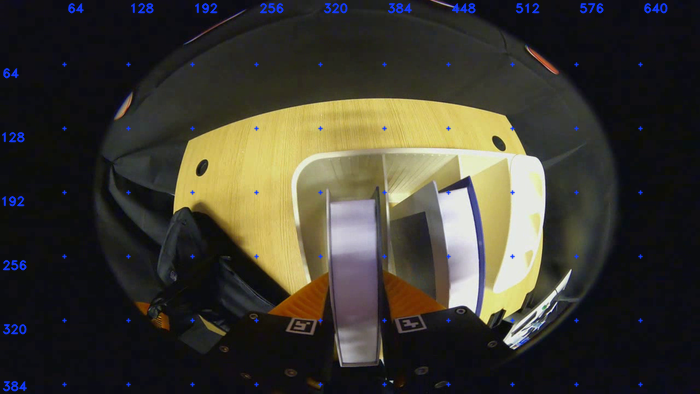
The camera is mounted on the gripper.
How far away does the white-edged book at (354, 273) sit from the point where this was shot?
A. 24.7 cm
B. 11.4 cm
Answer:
B. 11.4 cm
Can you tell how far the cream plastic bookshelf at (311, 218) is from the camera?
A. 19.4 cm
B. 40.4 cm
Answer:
A. 19.4 cm
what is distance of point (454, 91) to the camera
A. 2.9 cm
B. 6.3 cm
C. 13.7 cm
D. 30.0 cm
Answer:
D. 30.0 cm
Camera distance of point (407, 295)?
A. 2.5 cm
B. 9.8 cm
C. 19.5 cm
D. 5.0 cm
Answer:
B. 9.8 cm
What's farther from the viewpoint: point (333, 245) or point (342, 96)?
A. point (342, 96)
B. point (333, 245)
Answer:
A. point (342, 96)
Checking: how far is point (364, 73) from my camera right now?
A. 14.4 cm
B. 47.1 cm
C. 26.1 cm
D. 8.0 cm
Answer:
C. 26.1 cm
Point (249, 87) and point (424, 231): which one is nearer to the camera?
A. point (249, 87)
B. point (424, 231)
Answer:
B. point (424, 231)
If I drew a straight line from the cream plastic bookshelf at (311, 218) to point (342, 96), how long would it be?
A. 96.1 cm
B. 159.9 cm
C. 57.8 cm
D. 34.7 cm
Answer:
D. 34.7 cm
